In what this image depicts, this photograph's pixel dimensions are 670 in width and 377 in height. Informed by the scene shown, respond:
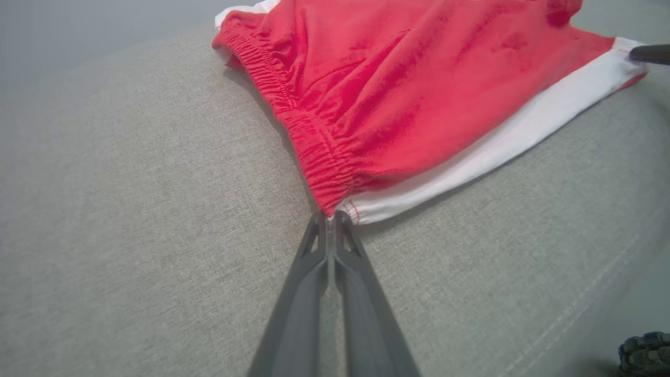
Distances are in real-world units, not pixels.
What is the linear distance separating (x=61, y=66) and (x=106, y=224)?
0.832 ft

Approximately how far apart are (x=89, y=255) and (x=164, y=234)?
0.036 meters

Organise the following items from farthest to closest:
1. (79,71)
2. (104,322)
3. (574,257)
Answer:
(79,71), (574,257), (104,322)

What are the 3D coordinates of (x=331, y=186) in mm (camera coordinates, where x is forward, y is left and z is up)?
(113, 1, 6)

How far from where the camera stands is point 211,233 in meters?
0.127

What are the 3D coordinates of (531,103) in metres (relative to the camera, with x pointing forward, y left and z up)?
(0.166, -0.130, 0.065)

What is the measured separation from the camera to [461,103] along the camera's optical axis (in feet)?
0.513

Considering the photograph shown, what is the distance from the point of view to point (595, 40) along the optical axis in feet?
0.674

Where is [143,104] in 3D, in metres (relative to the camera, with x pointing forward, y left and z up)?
(0.184, 0.140, 0.070)

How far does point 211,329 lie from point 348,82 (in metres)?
0.143

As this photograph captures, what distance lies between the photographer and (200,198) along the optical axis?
13.7 cm

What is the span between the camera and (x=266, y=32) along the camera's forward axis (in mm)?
175

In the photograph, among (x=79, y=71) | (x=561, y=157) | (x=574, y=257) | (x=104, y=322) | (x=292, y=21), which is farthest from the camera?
(x=79, y=71)

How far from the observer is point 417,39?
0.170 metres

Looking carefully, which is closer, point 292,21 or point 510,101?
point 510,101

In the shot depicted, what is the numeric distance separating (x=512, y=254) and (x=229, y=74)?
22.7 cm

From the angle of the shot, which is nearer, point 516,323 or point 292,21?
point 516,323

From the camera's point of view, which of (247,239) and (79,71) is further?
(79,71)

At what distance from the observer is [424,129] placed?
0.470 ft

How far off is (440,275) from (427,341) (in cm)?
2.9

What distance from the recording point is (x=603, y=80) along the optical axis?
0.181 meters

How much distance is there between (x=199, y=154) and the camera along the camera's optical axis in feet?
0.502

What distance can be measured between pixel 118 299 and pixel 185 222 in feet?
0.141
